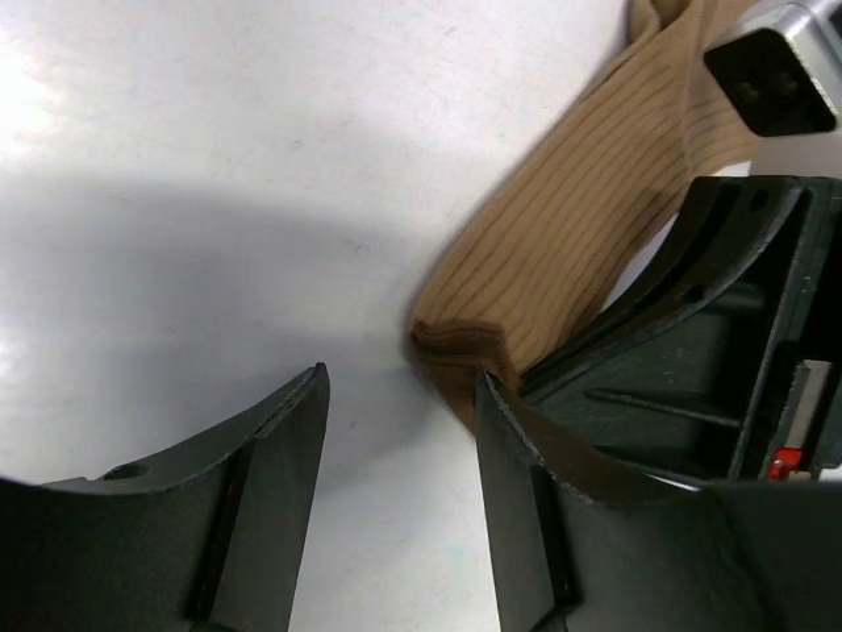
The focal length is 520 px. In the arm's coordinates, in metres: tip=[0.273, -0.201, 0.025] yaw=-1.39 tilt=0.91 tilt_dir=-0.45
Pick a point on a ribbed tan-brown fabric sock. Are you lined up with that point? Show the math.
Ribbed tan-brown fabric sock: at (542, 256)
Going straight down, the gripper lands at: (366, 366)
Error right in the image ≈ 0.070 m
Error up in the image ≈ 0.033 m
Image right, in the arm's axes = (cos(yaw), sin(yaw)) = (cos(-1.39), sin(-1.39)) = (0.180, -0.984)
Image up, in the arm's axes = (-sin(yaw), cos(yaw)) = (0.984, 0.180)
Move = error right × image right + error up × image up = 0.070 × (0.180, -0.984) + 0.033 × (0.984, 0.180) = (0.045, -0.063) m
Target = tip + move = (0.273, -0.201) + (0.045, -0.063) = (0.318, -0.264) m
Length of the move = √(0.045² + (-0.063)²) = 0.077 m
Lined up (within 0.02 m)? 0.077 ≥ 0.02, so no
